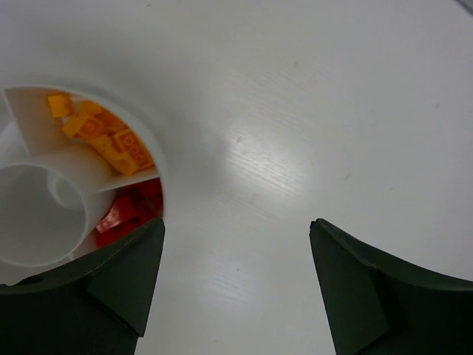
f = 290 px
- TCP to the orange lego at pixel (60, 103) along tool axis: 108 millimetres
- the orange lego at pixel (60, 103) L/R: left
